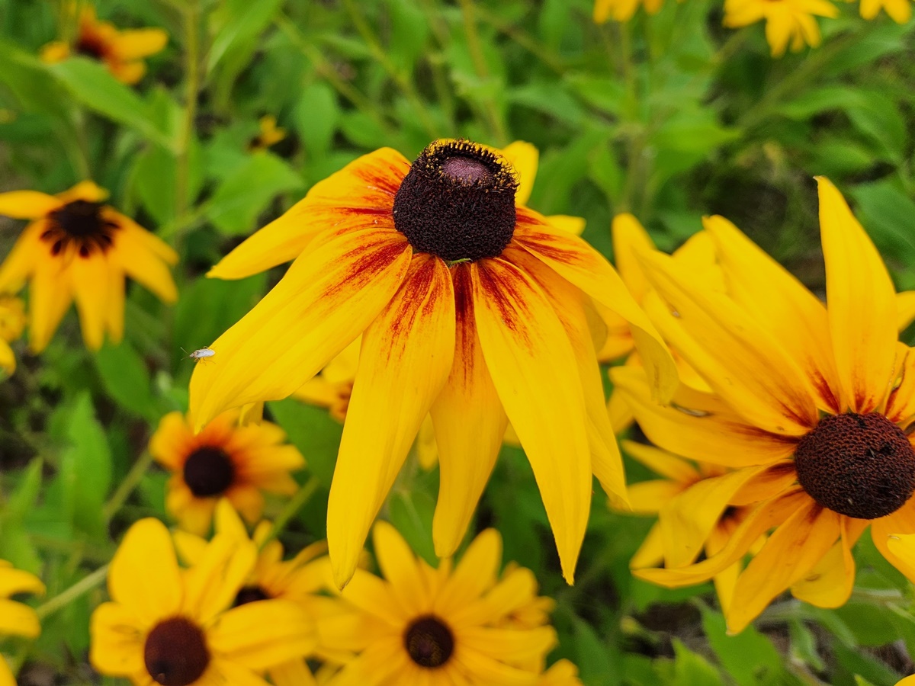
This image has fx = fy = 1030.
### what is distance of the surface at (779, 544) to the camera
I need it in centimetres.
about 17.1 cm

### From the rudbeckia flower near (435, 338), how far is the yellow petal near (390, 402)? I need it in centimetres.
about 1.2 cm

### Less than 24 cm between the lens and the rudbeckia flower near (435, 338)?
yes

